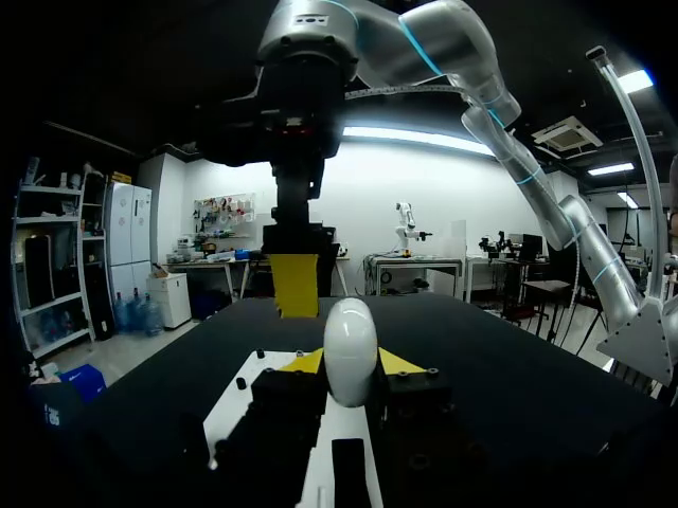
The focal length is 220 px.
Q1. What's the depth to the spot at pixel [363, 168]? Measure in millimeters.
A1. Roughly 3052 mm

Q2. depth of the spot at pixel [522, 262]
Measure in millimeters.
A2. Roughly 2061 mm

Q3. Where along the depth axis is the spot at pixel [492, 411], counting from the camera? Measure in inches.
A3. Roughly 6.6 in

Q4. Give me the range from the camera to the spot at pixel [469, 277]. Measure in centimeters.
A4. Roughly 273.9 cm

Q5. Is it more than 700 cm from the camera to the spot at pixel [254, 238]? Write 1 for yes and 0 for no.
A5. 0

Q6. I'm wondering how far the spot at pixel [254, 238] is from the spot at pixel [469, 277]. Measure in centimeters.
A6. Roughly 306.7 cm

